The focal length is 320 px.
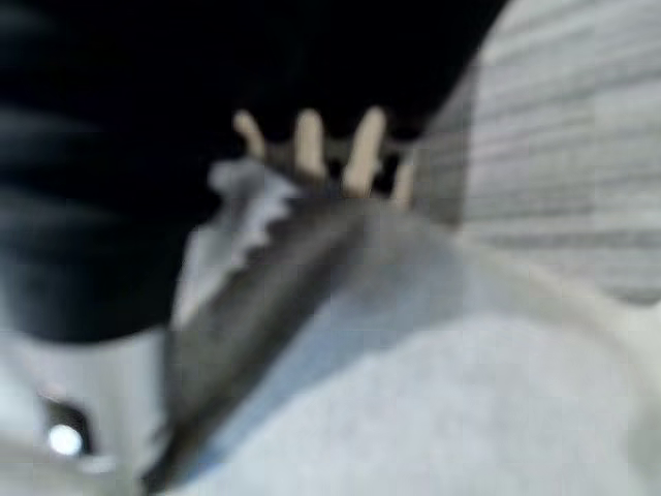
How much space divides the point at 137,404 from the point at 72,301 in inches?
2.25

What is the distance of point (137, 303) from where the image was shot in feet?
0.387

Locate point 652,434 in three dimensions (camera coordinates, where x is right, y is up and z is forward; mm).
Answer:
(119, -60, 112)

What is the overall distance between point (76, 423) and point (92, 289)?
0.233 ft

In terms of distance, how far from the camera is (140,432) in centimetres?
14.5

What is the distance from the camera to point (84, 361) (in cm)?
12.2

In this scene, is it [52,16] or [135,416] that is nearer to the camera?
[52,16]

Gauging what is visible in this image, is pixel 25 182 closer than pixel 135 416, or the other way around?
pixel 25 182

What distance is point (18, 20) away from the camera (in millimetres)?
63

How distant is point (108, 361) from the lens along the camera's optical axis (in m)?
0.124

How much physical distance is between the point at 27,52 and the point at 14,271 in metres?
0.062

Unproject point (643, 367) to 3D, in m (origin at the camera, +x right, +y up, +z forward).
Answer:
(0.131, -0.041, 0.129)

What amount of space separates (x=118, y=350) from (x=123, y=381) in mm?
16

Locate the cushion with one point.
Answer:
[434,404]

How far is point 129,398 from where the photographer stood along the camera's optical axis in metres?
0.135

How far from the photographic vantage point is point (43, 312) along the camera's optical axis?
106mm

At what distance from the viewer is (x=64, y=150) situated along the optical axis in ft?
0.264

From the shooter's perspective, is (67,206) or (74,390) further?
(74,390)
